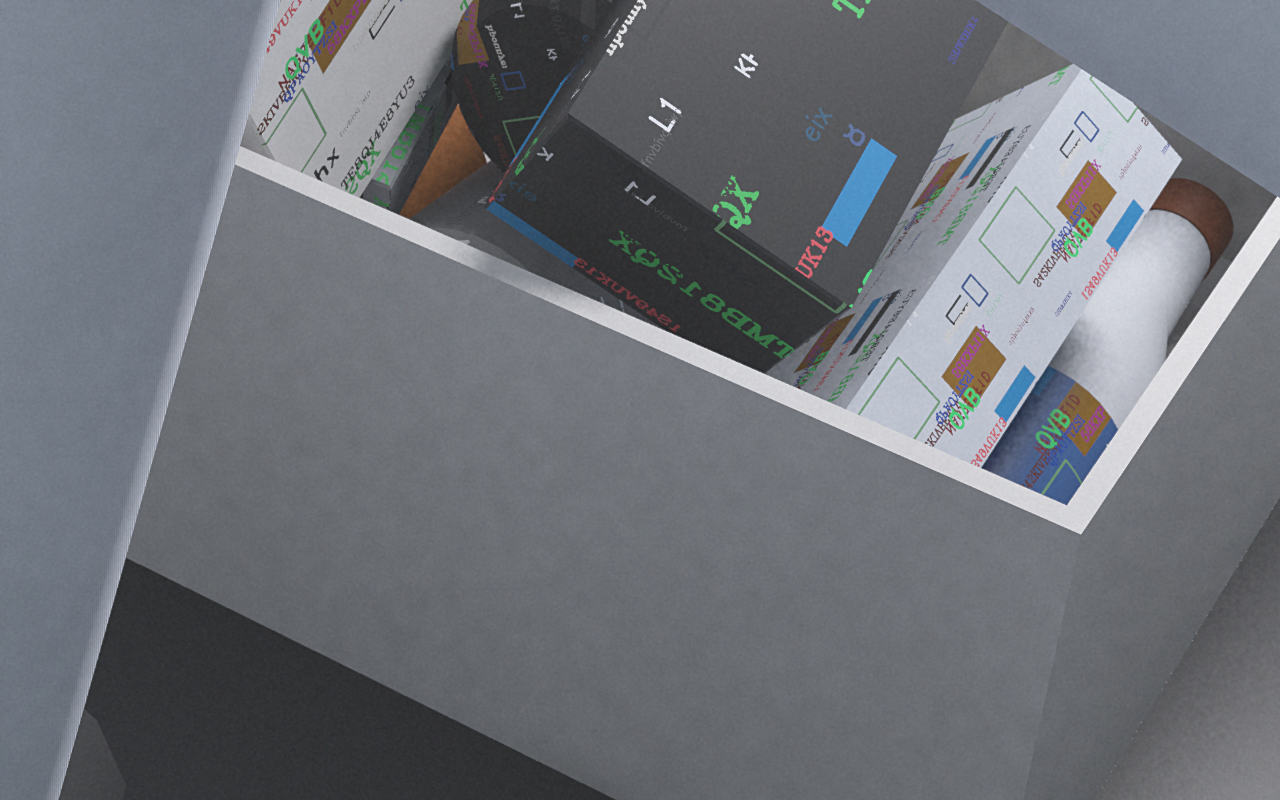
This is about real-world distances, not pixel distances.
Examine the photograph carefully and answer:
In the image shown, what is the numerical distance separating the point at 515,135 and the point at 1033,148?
0.140m

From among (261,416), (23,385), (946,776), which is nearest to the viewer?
(23,385)

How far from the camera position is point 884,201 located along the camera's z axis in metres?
0.754

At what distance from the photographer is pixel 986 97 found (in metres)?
1.024

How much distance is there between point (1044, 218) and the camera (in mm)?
835

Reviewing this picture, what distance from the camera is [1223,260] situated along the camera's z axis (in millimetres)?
1013

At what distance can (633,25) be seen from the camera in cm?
74.3

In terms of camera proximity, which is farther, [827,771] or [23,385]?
[827,771]

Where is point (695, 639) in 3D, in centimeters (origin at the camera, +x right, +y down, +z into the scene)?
(1.4, 6.0, 78.7)

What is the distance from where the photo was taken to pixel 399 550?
2.722ft

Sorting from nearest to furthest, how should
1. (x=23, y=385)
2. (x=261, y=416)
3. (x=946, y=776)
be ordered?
(x=23, y=385)
(x=946, y=776)
(x=261, y=416)

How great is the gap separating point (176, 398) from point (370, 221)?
0.113 m

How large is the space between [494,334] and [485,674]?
12.6 cm

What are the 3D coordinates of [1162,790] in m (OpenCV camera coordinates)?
(0.143, 0.107, 0.860)

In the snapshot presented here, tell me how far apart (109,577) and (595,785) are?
0.307 meters

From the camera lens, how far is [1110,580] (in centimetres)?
74.7

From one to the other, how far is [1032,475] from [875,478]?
15.3 cm

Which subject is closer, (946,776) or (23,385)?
(23,385)

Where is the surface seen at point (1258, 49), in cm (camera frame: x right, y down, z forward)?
(7.4, -4.2, 37.3)

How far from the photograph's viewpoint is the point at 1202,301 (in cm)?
99.8

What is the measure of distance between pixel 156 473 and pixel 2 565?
0.341 meters

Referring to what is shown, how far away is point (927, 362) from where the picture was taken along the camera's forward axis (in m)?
0.802
